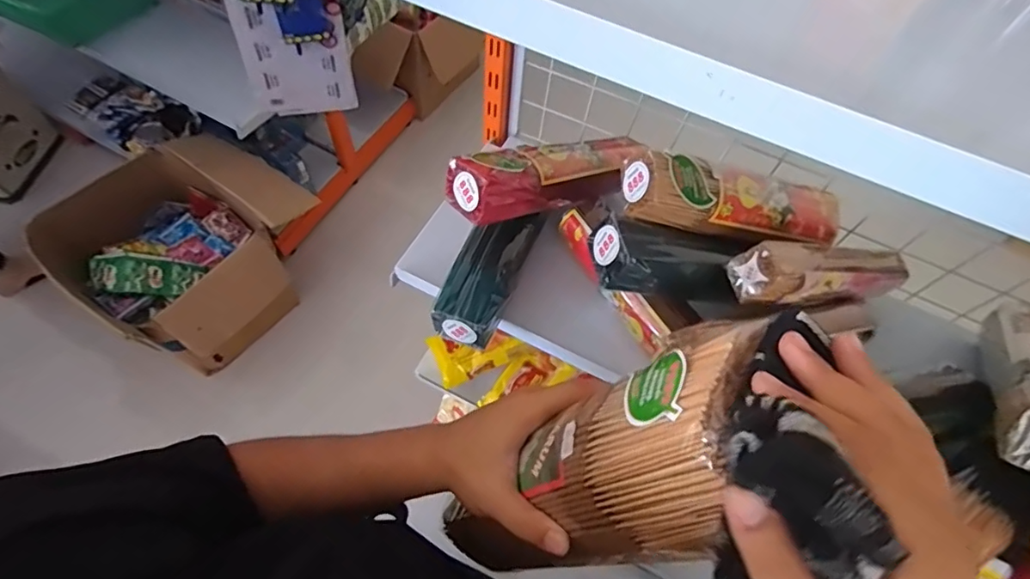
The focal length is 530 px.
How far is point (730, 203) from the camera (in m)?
0.536
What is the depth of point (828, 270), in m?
0.564
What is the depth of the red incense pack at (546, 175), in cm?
62.2
